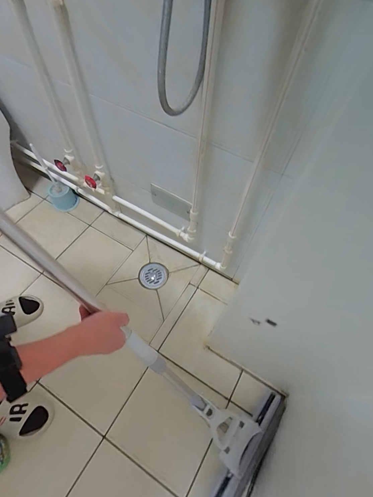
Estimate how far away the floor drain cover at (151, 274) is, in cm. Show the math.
Edges: (137, 276), (168, 276)
Actual size ≈ 13.7 cm
Apparent size = 168 - 137 = 31 px
Focal length ≈ 250 px
Depth = focal length × actual size / apparent size = 250 × 13.7 / 31 = 110.5 cm
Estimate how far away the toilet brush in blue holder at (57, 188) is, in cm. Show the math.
Edges: (29, 144), (78, 201)
Actual size ≈ 35.3 cm
Apparent size = √((78 - 29)² + (201 - 144)²) = 75 px
Depth = focal length × actual size / apparent size = 250 × 35.3 / 75 = 117.7 cm
